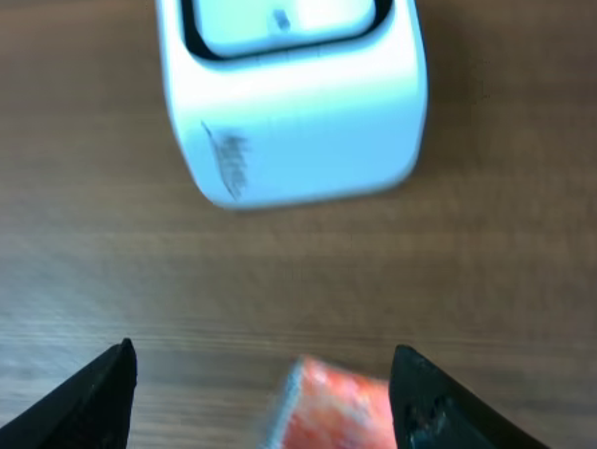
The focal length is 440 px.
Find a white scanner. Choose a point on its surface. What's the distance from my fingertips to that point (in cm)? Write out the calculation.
Where the fingertips would meet: at (261, 366), depth ≈ 9.5 cm
White scanner: at (295, 67), depth ≈ 14.9 cm
Forward = object depth − fingertip depth = 14.9 − 9.5 = 5.4 cm
Right of the fingertips ≈ 1.1 cm
Down from the fingertips ≈ -8.2 cm
Straight-line distance = √(forward² + right² + down²) = √(5.4² + 1.1² + (-8.2)²) = 9.9 cm
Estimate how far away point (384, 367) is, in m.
0.16
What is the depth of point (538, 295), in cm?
16.5
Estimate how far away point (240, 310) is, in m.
0.18
